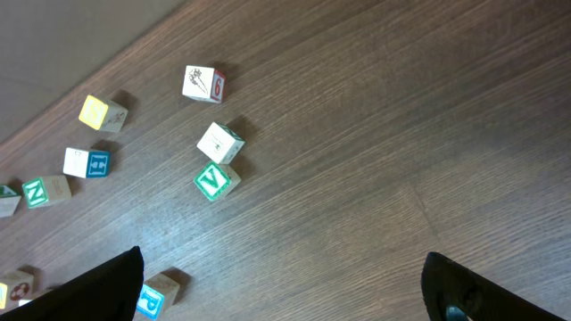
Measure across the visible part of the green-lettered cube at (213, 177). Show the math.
Real size ~ 3.3 cm
Opposite edges: (204, 168), (228, 192)
Size in pixels = sqrt((228 - 204)**2 + (192 - 168)**2) = 34 px
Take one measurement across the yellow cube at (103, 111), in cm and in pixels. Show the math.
Real size ~ 3.3 cm
Opposite edges: (97, 130), (108, 101)
Size in pixels = sqrt((108 - 97)**2 + (130 - 101)**2) = 31 px
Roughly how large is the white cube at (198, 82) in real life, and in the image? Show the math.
Real size ~ 3.9 cm
Opposite edges: (183, 80), (223, 86)
Size in pixels = sqrt((223 - 183)**2 + (86 - 80)**2) = 40 px
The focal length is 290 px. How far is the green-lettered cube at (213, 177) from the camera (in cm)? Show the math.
Distance from the camera = focal length * real size / size in pixels = 290 * 3.3 / 34 = 28.1 cm
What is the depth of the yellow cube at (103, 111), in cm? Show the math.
Distance from the camera = focal length * real size / size in pixels = 290 * 3.3 / 31 = 30.9 cm
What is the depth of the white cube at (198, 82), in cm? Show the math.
Distance from the camera = focal length * real size / size in pixels = 290 * 3.9 / 40 = 28.3 cm
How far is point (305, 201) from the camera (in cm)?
29.3
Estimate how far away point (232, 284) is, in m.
0.309
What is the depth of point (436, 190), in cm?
26.9
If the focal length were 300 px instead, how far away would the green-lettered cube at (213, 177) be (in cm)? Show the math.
Distance from the camera = focal length * real size / size in pixels = 300 * 3.3 / 34 = 29.1 cm
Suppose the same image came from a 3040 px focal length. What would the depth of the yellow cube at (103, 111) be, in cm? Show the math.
Distance from the camera = focal length * real size / size in pixels = 3040 * 3.3 / 31 = 323.6 cm
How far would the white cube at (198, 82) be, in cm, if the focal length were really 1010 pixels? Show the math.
Distance from the camera = focal length * real size / size in pixels = 1010 * 3.9 / 40 = 98.5 cm
